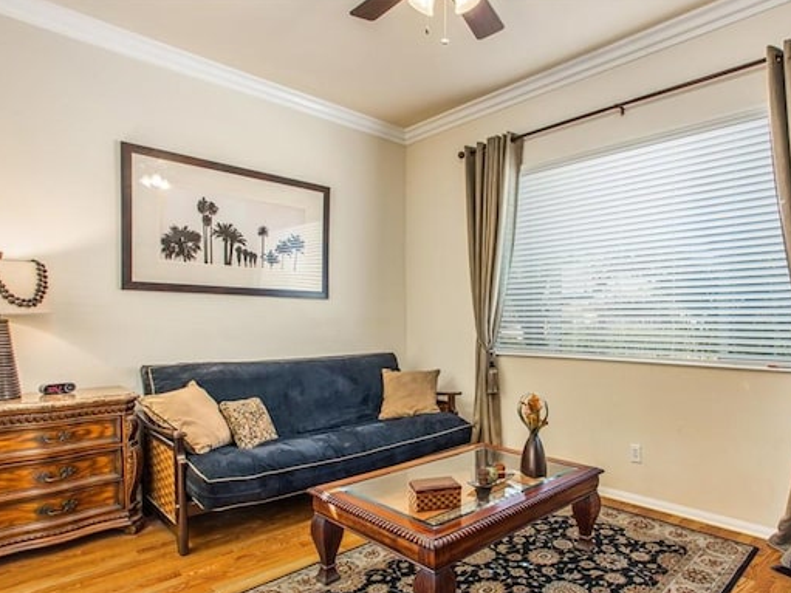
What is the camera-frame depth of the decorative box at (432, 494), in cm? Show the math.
Opposite edges: (408, 497), (461, 491)
Actual size across the line of sight ~ 21.6 cm
Apparent size = sqrt((461 - 408)**2 + (497 - 491)**2) = 53 px
Focal length ~ 510 px
Depth = focal length * actual size / apparent size = 510 * 21.6 / 53 = 207.8 cm
